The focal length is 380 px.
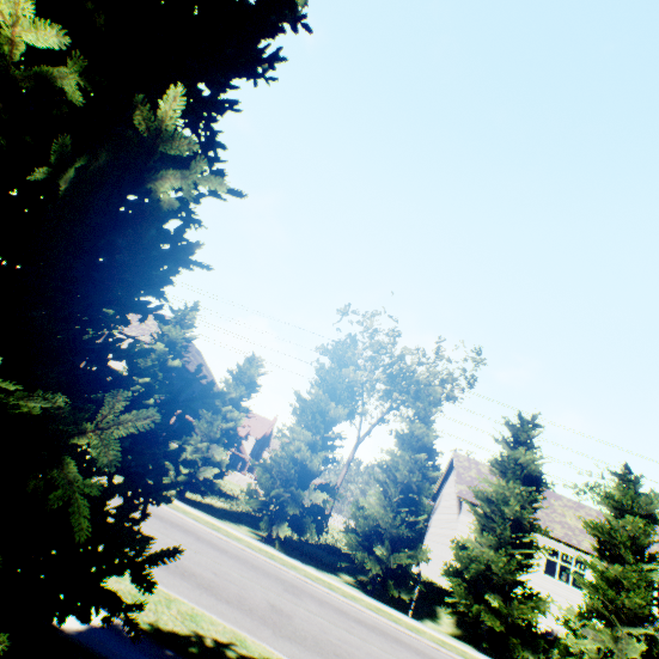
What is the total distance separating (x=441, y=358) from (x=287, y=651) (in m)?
33.4

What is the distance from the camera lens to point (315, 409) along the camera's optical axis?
21783 mm

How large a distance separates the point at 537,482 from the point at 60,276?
2318 centimetres

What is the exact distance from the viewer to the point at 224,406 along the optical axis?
74.6 feet

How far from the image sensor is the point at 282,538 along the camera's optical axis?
18068 millimetres

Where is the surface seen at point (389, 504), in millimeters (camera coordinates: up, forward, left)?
(-9071, 19980, -3098)

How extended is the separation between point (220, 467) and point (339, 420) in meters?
7.01

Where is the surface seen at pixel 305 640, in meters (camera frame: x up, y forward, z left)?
(-6.91, 8.56, 0.54)

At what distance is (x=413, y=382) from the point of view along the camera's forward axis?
3921 centimetres

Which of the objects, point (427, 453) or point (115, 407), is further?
point (427, 453)

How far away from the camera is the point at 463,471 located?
32751 millimetres

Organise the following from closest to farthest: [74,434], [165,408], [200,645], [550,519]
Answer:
[74,434], [165,408], [200,645], [550,519]

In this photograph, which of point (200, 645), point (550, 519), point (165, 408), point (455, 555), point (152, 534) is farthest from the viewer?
point (550, 519)

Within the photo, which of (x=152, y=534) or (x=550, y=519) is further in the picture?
(x=550, y=519)

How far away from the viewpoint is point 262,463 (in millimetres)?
21197

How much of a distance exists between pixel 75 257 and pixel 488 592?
76.8ft

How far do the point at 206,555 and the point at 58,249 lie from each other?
1155 centimetres

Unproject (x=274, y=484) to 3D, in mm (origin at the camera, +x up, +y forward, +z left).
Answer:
(-8044, 19863, 2858)

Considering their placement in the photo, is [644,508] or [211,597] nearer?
[211,597]

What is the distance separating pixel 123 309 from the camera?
10.7 feet

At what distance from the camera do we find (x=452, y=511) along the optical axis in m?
31.2

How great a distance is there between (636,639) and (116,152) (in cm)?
2620

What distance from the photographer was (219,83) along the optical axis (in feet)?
14.2
